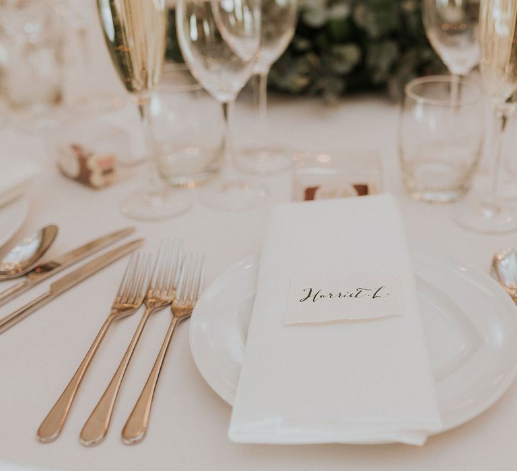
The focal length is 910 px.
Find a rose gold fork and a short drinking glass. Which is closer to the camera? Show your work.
Rose gold fork: pixel (152, 304), depth ≈ 71.8 cm
Short drinking glass: pixel (440, 138), depth ≈ 88.4 cm
Compare the depths: 71.8 < 88.4
Answer: rose gold fork
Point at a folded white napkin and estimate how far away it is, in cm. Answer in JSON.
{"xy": [334, 352], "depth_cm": 59.7}
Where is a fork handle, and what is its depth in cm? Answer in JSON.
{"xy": [110, 393], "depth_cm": 62.3}
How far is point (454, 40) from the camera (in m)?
0.957
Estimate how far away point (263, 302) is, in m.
0.652
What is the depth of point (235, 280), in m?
0.703
